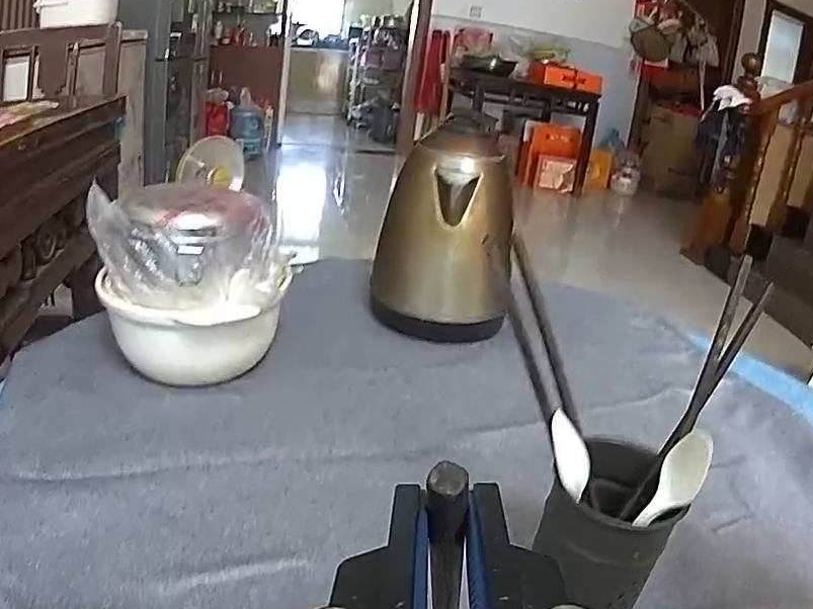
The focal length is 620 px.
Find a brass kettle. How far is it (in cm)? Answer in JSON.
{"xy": [445, 230], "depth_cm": 55.3}
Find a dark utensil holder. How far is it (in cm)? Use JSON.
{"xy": [602, 558], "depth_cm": 28.0}
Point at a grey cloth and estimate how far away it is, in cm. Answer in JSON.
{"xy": [131, 513], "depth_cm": 34.0}
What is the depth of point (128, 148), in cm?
194.6
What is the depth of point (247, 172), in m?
3.214
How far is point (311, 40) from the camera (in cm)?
384.5
